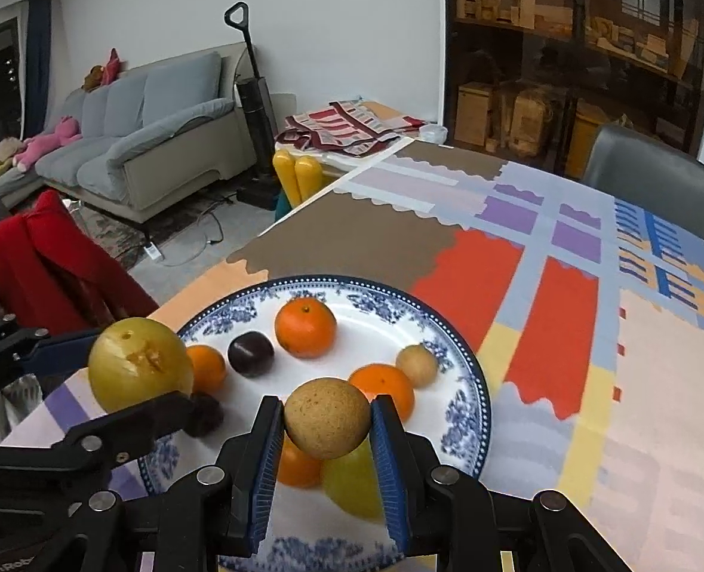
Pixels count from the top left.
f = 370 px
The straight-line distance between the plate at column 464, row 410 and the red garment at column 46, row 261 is 480 mm.
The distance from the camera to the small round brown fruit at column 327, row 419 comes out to 104 mm.
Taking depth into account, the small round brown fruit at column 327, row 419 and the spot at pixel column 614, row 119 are 1348 mm apart.
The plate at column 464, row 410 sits 202 mm from the camera.
